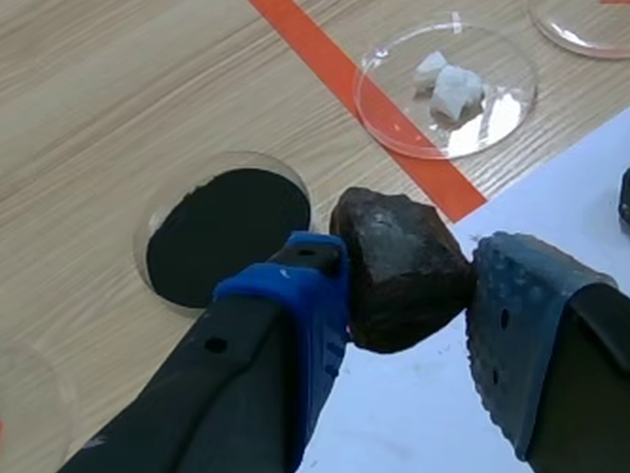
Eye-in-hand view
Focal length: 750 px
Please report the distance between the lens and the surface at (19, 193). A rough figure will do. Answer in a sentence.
The surface at (19, 193) is at a depth of 41 cm.
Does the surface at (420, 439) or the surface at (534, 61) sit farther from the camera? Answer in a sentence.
Checking the surface at (420, 439) against the surface at (534, 61), the farther from the camera turns out to be the surface at (534, 61).
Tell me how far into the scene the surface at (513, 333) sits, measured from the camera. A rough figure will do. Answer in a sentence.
The distance from the camera to the surface at (513, 333) comes out to 12 cm.
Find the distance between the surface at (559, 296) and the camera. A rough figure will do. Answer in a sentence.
By my estimate, the surface at (559, 296) is 11 cm from the camera.
